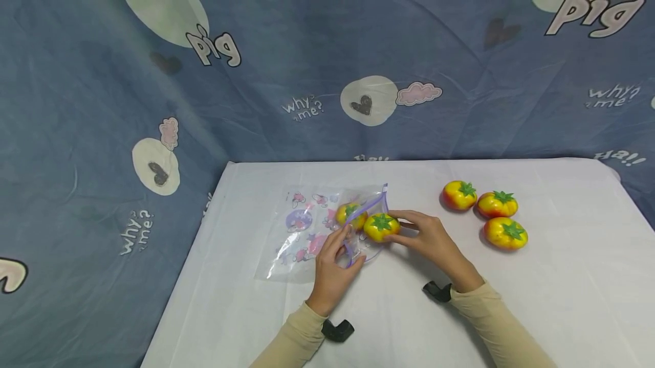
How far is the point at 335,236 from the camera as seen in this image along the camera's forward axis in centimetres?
47.4

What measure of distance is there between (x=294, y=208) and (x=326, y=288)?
0.817 feet

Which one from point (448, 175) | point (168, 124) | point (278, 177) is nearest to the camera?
point (168, 124)

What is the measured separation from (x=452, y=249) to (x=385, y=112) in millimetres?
336

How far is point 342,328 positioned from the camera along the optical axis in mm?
435

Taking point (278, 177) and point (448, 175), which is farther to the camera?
point (278, 177)

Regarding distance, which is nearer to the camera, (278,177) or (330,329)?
(330,329)

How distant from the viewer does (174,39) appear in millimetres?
447

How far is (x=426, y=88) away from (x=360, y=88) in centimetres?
13.9

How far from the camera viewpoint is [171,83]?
525 mm

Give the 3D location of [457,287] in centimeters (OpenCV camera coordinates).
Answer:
(20.1, 19.1, 41.0)

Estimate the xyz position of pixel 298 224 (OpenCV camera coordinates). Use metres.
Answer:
(-0.090, 0.109, 0.597)

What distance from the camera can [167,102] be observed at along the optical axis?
543 millimetres

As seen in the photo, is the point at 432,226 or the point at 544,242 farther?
the point at 544,242

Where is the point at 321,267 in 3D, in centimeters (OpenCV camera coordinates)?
(-2.6, 16.6, 44.4)

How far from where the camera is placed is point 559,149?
61.6cm

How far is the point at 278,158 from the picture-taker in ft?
2.30

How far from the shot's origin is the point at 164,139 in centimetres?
52.3

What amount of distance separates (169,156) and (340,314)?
19.73 inches

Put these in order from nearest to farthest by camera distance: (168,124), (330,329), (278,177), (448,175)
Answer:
(330,329) < (168,124) < (448,175) < (278,177)

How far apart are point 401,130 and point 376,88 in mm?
150

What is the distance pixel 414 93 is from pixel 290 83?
0.844 feet

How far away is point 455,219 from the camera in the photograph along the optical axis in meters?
0.57
